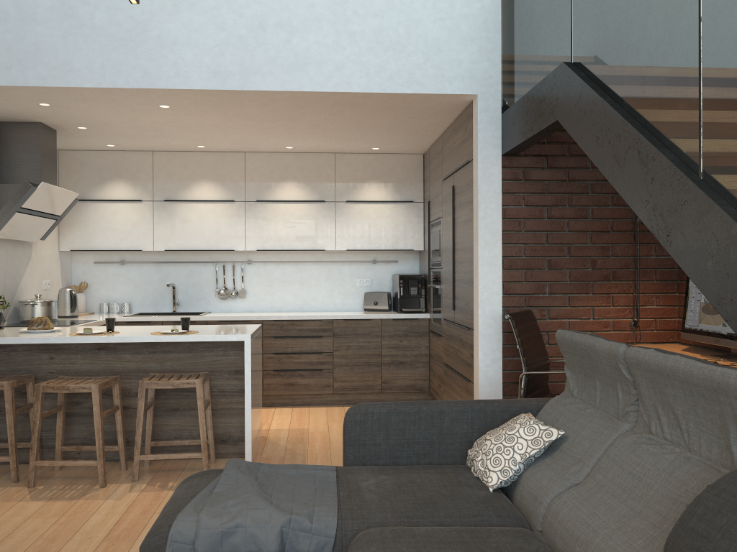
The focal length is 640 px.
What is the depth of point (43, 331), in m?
4.296
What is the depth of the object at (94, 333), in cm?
416.7
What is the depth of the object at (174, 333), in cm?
417.9
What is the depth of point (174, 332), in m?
4.129
